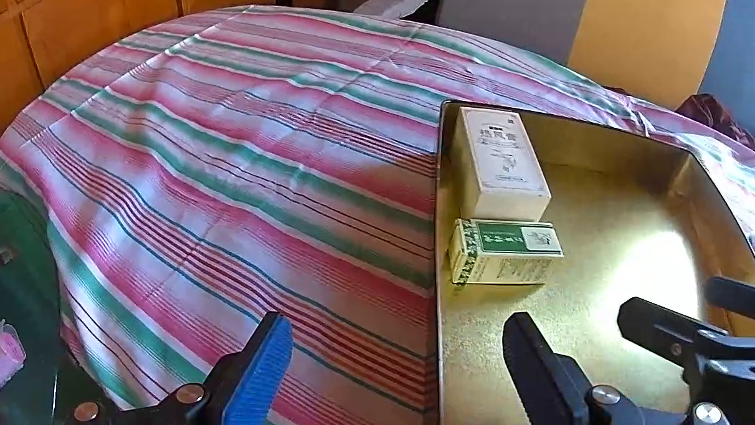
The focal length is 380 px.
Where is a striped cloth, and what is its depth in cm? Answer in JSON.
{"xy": [226, 168], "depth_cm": 31.3}
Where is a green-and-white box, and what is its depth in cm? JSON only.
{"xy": [489, 252], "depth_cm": 23.0}
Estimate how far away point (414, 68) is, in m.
0.460
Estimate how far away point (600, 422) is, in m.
0.066
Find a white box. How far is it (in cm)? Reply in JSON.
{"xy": [503, 185], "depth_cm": 24.4}
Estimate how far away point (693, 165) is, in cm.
30.5
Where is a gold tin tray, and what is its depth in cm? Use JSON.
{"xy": [641, 221], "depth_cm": 30.6}
